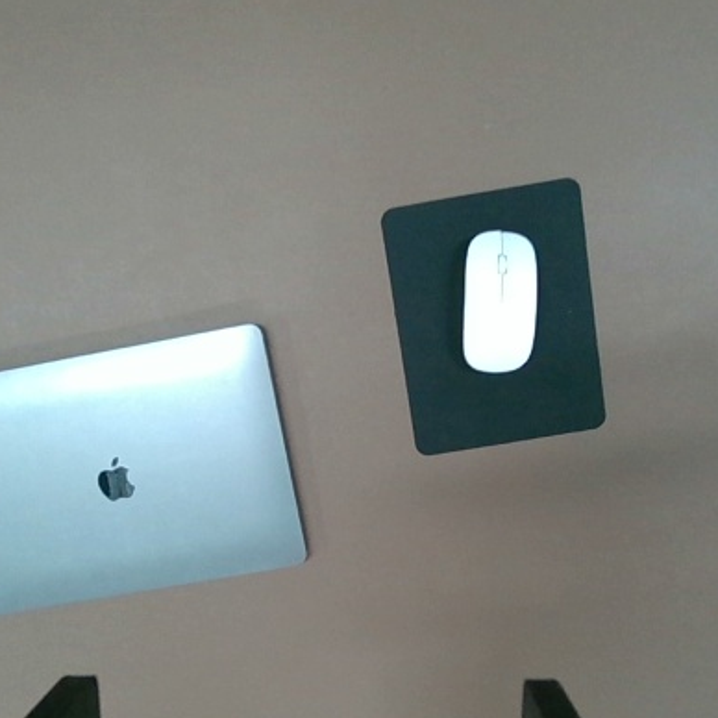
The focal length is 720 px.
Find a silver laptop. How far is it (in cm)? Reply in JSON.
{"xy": [117, 472], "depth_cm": 62.1}
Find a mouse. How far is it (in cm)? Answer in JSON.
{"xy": [500, 259], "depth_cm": 56.9}
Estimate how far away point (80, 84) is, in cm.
57.4
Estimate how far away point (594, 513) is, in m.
0.630
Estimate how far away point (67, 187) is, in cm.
58.8
